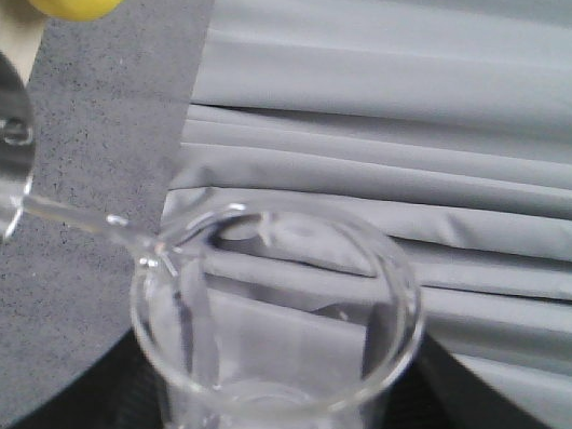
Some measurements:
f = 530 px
Q: How far apart, point to point, are pixel 298,372 and pixel 317,419 in cm? A rough figure will do. Reply in plain English.
A: Roughly 5 cm in a straight line.
Q: please estimate depth for pixel 377,293
Measure in cm. A rough figure will do. Reply in plain English.
A: I'd estimate 13 cm.
Q: What is the depth value of pixel 298,372 in cm? A rough figure will do. Reply in plain English.
A: The camera is 11 cm from pixel 298,372.
Q: What's the depth to pixel 24,285 in cm? A rough figure will do. Reply in plain English.
A: Close to 40 cm.
Q: How far is pixel 317,419 from me, looking through this camera in cm? A rough figure will do. Reply in plain English.
A: It's 6 cm away.
Q: Tell me the distance from the camera to pixel 148,308. Measure in cm. A rough figure will do. Reply in plain English.
A: About 9 cm from the camera.
